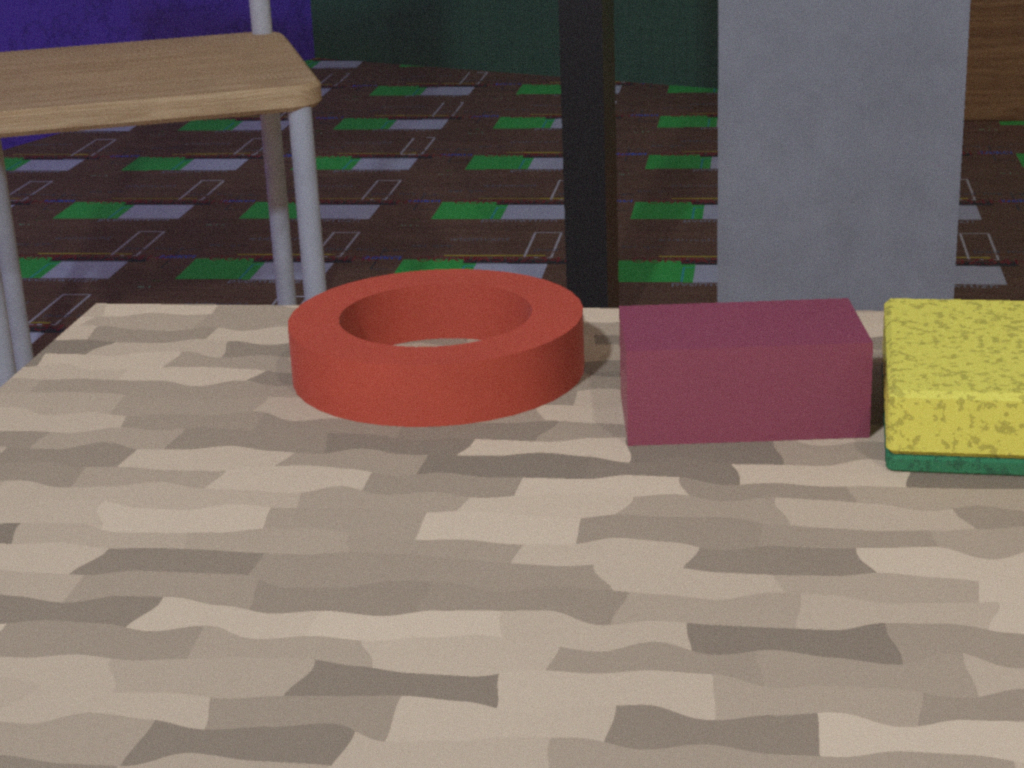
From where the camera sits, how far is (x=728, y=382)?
23.47 inches

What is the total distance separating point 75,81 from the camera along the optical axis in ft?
6.866

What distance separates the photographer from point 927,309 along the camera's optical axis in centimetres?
64.0

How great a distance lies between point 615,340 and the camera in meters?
0.707

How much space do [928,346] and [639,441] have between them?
0.107m

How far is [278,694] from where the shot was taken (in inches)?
18.07

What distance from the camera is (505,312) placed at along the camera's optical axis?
27.62 inches

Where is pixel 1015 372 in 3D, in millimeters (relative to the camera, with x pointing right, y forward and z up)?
(169, 577, 4)

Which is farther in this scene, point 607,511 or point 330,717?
point 607,511

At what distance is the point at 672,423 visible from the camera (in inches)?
23.69

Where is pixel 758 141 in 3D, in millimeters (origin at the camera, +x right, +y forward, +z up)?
(264, 1837, 259)

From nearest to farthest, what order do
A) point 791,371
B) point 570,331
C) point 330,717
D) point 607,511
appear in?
point 330,717, point 607,511, point 791,371, point 570,331

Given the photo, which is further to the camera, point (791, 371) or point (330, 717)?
point (791, 371)

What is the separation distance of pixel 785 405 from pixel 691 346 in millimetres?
39

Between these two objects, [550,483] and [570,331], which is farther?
[570,331]

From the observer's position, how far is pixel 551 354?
25.22 inches

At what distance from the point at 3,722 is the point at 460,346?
0.792 ft

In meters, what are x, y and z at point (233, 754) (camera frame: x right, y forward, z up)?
(-0.070, 0.433, -0.093)

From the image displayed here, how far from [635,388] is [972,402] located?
0.113 metres

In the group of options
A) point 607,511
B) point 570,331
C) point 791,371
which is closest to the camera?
point 607,511

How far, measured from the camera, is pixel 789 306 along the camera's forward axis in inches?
24.78

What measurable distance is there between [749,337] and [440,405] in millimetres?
115

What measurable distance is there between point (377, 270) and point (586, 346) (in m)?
2.190
